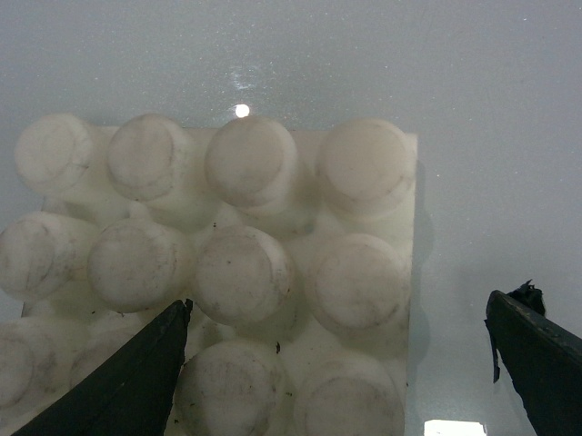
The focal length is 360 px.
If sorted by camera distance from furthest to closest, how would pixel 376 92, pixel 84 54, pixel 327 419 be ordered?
1. pixel 84 54
2. pixel 376 92
3. pixel 327 419

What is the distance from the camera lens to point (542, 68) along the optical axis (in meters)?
0.126

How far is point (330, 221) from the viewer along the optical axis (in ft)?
0.351

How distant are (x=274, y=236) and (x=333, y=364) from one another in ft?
0.132

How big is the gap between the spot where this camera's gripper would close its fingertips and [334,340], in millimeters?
11

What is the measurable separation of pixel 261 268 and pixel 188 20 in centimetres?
12.2

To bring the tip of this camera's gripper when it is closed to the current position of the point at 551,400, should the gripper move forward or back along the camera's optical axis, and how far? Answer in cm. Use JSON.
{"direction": "back", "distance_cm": 2.3}

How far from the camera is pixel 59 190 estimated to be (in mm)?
112

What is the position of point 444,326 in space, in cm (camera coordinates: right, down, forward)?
(4.9, 3.4, 11.6)

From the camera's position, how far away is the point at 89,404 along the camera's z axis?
0.210ft

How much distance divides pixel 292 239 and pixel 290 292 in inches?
0.67

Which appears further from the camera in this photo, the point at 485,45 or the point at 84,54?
the point at 84,54

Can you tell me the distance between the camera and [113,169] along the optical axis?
0.108 meters

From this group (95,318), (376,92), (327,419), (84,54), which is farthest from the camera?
(84,54)

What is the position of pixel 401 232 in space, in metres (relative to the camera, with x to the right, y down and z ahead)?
(0.031, 0.003, 0.103)

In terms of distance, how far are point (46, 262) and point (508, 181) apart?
14.7 centimetres

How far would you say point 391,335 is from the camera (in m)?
0.095

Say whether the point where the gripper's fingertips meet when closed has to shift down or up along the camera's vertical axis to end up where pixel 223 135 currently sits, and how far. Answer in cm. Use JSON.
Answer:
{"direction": "up", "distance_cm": 4.7}

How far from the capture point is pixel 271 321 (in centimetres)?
10.4

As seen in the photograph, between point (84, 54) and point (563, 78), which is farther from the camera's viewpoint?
point (84, 54)

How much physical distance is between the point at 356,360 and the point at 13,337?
9.5 centimetres

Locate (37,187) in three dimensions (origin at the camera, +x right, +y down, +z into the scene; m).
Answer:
(-0.079, -0.011, 0.112)

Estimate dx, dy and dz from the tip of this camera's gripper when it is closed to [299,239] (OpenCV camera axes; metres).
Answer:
(-0.005, -0.017, 0.008)

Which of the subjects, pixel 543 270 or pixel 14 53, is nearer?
pixel 543 270

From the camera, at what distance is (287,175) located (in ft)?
0.325

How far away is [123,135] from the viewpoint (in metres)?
0.108

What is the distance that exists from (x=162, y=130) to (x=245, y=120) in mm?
26
